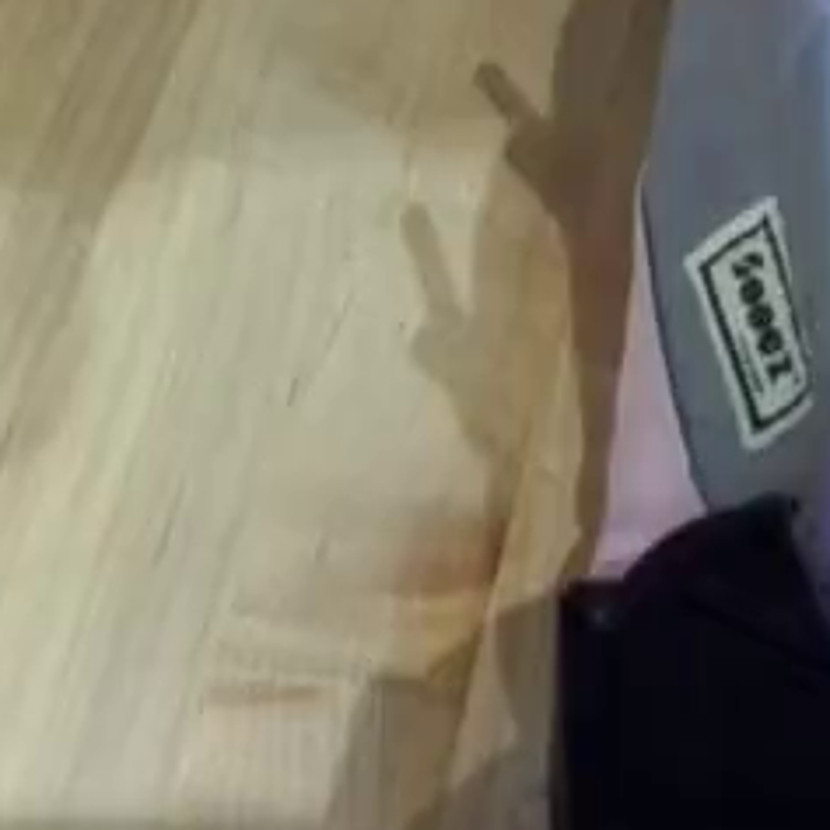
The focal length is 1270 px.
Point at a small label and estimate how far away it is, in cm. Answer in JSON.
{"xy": [737, 264], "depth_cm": 19.4}
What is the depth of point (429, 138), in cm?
27.5
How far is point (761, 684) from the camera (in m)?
0.15
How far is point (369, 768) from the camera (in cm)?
22.4
